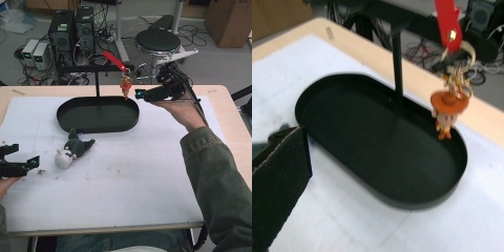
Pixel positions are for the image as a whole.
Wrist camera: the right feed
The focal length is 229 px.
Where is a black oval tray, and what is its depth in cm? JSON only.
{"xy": [340, 112], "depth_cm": 40.0}
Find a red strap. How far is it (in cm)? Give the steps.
Location: (446, 16)
Edges: (439, 27), (459, 24)
Apparent size = √((459 - 439)² + (27 - 24)²) = 20 px
Physical size ≈ 1.7 cm
Depth = focal length · physical size / apparent size = 229 · 1.7 / 20 = 19.5 cm
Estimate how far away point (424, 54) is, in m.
1.516
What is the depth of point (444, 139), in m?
0.355
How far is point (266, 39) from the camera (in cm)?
165.8
